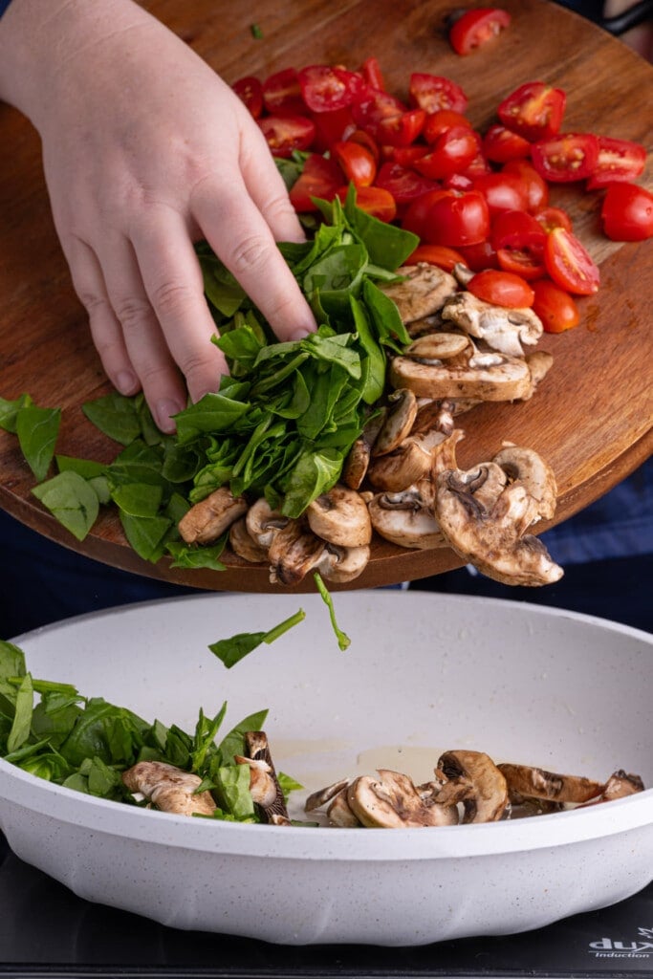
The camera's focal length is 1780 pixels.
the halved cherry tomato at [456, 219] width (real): 1 inch.
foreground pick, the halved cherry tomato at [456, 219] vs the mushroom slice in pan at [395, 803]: The mushroom slice in pan.
